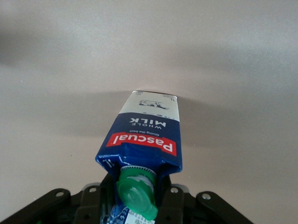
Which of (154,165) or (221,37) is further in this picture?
(221,37)

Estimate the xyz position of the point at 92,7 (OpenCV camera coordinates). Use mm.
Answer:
(-87, -158, 265)

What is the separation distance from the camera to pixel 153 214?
0.419ft

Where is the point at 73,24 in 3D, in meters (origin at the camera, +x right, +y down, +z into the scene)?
(-0.118, -0.136, 0.274)

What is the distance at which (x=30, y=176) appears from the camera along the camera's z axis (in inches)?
15.01

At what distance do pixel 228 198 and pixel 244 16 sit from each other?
1.102 feet

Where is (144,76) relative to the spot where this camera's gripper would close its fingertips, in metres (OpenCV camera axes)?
(0.001, -0.123, 0.132)

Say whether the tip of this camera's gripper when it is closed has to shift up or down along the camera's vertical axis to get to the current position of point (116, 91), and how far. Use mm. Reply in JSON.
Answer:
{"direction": "up", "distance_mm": 101}

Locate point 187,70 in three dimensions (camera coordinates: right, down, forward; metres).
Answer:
(0.058, -0.069, 0.289)

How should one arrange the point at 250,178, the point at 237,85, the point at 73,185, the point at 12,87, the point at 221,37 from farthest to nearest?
the point at 73,185
the point at 250,178
the point at 12,87
the point at 237,85
the point at 221,37

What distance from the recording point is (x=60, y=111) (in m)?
0.325

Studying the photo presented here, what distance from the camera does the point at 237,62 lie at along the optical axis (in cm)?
28.0

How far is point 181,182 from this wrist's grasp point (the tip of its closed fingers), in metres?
0.228

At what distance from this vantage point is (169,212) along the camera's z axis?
0.088 metres

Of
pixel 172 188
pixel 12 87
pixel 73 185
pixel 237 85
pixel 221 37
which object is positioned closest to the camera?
pixel 172 188

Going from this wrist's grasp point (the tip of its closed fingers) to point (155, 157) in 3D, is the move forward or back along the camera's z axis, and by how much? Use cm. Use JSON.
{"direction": "back", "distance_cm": 3.3}

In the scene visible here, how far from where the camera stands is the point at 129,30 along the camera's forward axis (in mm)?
273

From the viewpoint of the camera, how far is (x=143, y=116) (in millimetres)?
188

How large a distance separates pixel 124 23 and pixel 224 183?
1.136 feet

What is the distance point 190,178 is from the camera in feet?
1.182

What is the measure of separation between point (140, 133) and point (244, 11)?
239 mm

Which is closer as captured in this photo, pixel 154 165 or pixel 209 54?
pixel 154 165

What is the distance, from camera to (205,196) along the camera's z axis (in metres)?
0.108

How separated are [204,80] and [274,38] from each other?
0.116m

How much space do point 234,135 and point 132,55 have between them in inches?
8.86

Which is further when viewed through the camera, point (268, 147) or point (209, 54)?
point (268, 147)

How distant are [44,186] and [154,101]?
331 mm
